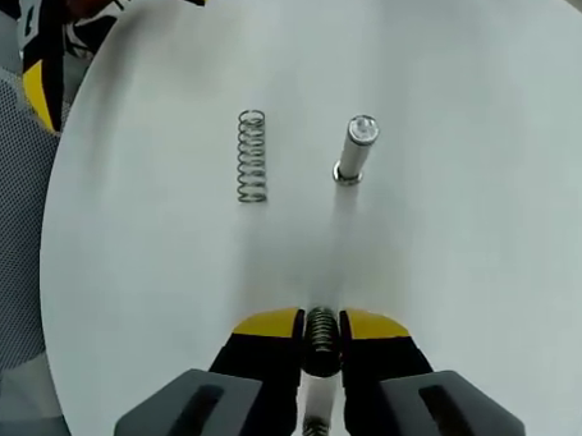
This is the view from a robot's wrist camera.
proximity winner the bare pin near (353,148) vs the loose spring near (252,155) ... the bare pin
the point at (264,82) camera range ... 16.1 cm
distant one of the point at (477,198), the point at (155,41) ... the point at (155,41)
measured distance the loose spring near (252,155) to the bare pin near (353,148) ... 7.1 cm
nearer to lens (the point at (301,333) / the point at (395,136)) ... the point at (301,333)
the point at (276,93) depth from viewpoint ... 15.9 cm
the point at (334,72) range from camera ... 15.7 cm
